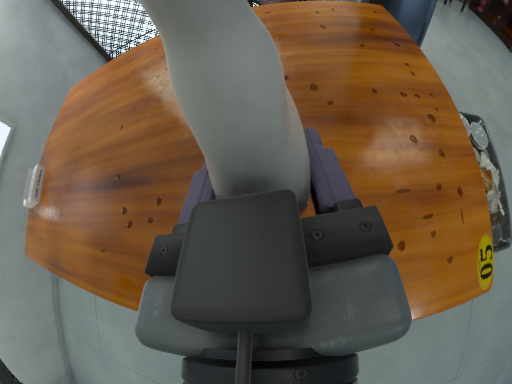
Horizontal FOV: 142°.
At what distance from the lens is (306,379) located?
3.4cm

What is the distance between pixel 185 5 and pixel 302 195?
0.087m

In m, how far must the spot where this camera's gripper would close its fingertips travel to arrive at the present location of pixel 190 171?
0.197

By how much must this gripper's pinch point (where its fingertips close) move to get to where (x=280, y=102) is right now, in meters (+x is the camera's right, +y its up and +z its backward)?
(0.002, -0.002, 0.092)

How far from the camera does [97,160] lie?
1.282 ft

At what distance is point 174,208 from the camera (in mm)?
306

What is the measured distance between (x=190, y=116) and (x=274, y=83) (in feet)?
0.095

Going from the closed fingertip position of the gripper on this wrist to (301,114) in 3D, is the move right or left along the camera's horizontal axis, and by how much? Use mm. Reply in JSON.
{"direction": "right", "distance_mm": 66}

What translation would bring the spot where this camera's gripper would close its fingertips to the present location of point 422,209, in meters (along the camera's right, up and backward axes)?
(0.232, -0.056, -0.072)

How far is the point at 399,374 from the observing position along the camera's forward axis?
2.015 feet

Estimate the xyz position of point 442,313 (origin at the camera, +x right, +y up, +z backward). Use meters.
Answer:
(1.036, -0.675, -0.661)

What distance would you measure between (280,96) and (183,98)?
3.1 centimetres

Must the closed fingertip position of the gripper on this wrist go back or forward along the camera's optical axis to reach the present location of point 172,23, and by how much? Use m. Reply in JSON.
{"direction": "back", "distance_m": 0.119}

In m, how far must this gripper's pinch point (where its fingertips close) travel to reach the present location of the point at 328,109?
0.208

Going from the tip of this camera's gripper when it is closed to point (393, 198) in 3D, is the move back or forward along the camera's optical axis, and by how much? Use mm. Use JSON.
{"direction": "forward", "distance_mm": 87}

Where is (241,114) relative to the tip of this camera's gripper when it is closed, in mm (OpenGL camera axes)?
(-10, -8, 97)

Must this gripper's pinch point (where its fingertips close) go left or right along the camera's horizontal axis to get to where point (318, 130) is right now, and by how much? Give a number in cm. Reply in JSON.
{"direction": "right", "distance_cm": 8.8}

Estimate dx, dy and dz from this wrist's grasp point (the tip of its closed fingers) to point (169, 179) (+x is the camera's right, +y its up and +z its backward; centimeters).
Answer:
(-15.0, -1.0, -16.8)

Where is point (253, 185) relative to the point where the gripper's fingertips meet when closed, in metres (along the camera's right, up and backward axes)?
(-0.007, -0.029, 0.077)

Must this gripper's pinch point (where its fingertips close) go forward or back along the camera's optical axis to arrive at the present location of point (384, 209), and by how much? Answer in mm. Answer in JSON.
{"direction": "forward", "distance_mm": 86}
